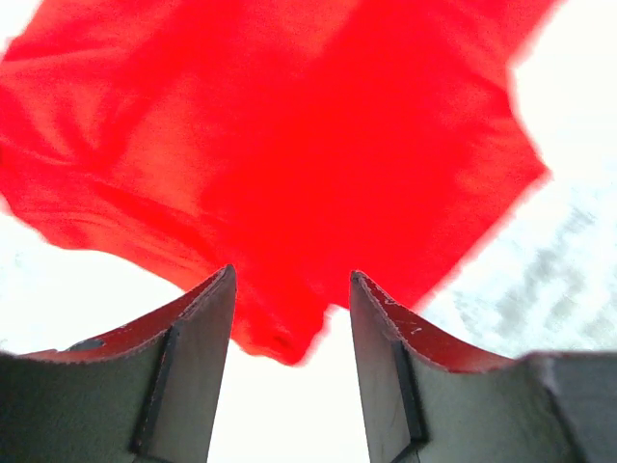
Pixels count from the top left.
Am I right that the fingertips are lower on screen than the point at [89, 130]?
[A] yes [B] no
[A]
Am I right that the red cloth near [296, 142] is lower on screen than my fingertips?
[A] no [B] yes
[A]
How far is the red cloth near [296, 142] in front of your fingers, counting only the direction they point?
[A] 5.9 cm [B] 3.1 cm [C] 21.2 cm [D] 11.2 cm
[D]
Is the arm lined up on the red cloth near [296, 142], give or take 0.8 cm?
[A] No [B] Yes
[A]
